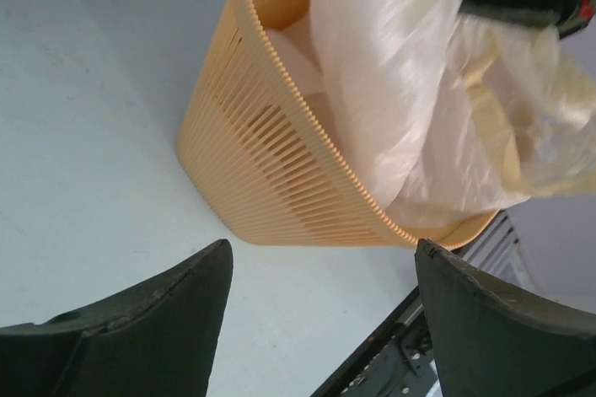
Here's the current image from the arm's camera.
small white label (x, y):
can't see any small white label
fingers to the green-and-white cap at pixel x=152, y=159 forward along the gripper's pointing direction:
no green-and-white cap visible
